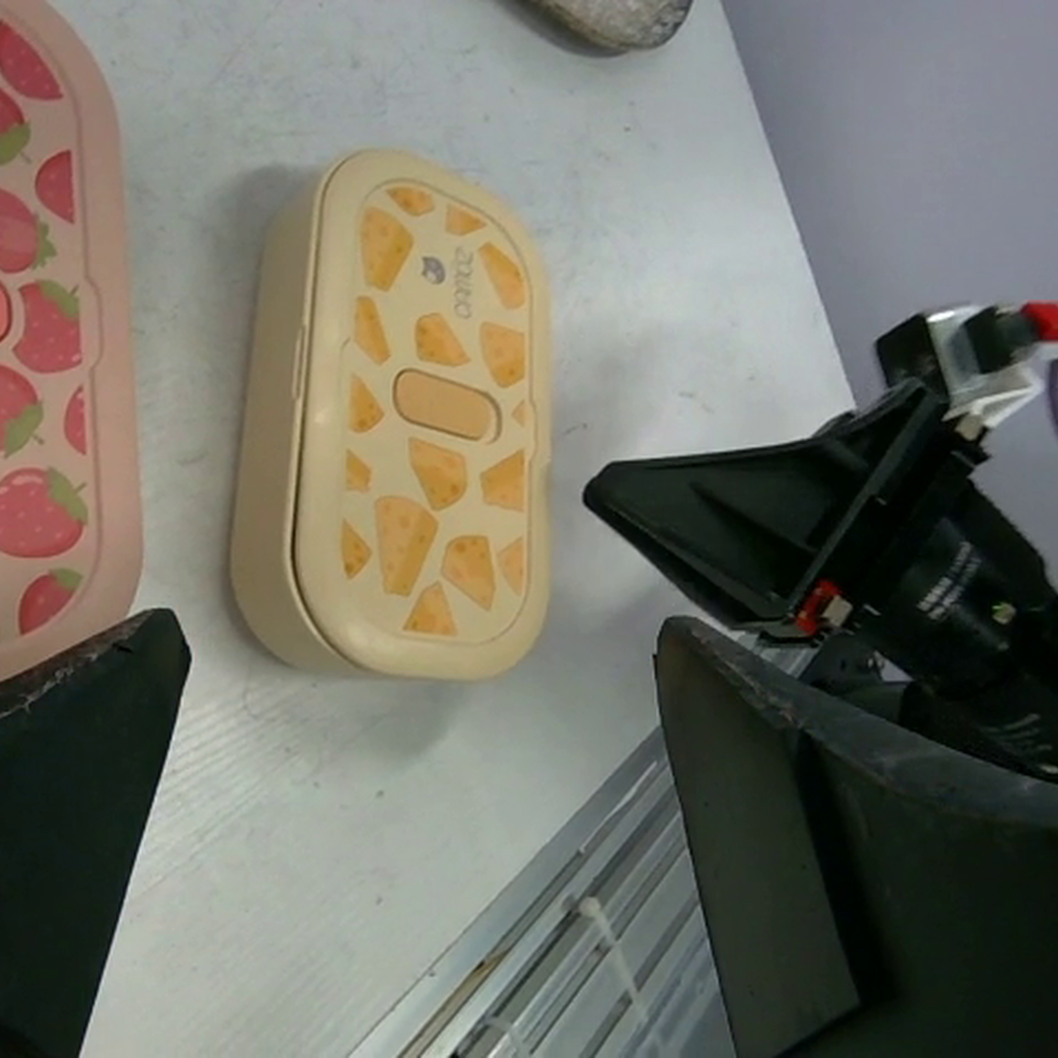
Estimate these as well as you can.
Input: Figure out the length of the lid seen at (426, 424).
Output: 18.3 centimetres.
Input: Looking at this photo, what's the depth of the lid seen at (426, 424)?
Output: 29.2 centimetres.
